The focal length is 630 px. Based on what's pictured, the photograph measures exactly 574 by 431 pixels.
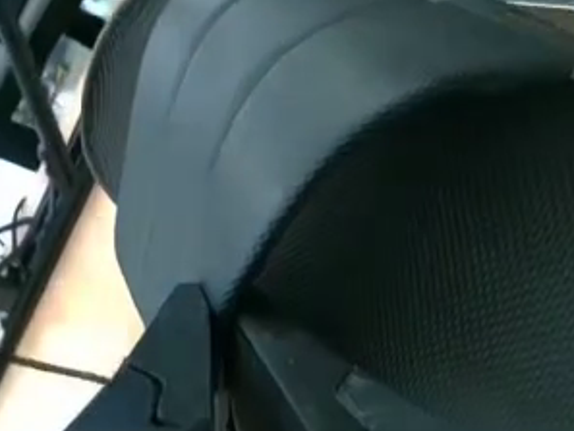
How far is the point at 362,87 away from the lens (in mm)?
96

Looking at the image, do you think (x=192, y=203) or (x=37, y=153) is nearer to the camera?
(x=192, y=203)

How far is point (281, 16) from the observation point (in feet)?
0.388

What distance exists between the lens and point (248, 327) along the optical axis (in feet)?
0.291

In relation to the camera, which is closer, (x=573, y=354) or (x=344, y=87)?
(x=344, y=87)

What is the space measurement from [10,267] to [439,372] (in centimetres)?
61.4

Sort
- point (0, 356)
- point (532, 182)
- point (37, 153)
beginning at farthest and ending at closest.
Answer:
point (37, 153)
point (0, 356)
point (532, 182)

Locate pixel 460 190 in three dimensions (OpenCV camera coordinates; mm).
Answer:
(31, -5, 123)

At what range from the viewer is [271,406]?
7.6 cm

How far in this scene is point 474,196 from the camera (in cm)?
12.4

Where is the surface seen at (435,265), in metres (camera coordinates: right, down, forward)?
(0.028, 0.010, 0.129)

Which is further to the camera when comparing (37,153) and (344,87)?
(37,153)

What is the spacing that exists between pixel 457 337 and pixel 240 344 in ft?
0.202

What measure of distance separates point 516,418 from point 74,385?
45.8 cm

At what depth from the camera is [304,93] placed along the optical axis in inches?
4.00

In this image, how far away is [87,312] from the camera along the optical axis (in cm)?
54.2

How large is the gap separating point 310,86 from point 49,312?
56.5 centimetres

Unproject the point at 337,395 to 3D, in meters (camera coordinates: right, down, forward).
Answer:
(0.005, 0.019, 0.070)

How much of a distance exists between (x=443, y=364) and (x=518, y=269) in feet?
0.078

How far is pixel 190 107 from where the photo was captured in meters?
0.122

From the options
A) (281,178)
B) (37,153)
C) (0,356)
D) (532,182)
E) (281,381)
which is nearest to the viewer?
(281,381)

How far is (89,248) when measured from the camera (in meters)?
0.578
